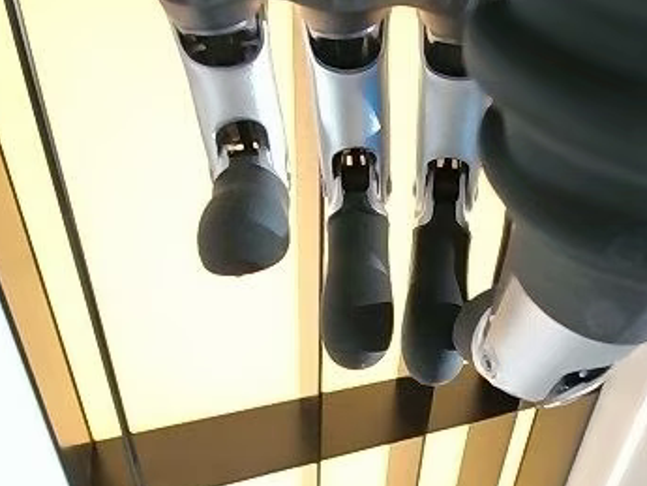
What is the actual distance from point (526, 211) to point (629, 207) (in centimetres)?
1.2

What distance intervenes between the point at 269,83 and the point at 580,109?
0.090m

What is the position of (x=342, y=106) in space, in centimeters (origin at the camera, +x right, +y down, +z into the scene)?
(0.5, -3.2, 14.2)

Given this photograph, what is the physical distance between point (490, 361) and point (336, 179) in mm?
70

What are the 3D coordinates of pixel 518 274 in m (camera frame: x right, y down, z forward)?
(0.027, 0.004, 0.079)

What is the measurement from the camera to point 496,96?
60mm

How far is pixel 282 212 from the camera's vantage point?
0.135 metres

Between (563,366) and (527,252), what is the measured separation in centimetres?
2.4

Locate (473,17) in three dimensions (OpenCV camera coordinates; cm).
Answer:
(1.6, -2.3, 6.2)

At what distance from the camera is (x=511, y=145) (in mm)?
64

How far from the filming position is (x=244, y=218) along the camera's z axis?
0.130 metres

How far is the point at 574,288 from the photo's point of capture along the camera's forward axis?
0.070 metres

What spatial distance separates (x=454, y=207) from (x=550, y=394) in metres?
0.054

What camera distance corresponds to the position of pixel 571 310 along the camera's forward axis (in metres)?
0.074

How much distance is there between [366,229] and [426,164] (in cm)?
2.2

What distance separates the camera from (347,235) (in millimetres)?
148

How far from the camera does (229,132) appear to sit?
0.135 metres

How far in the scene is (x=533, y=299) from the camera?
80 millimetres
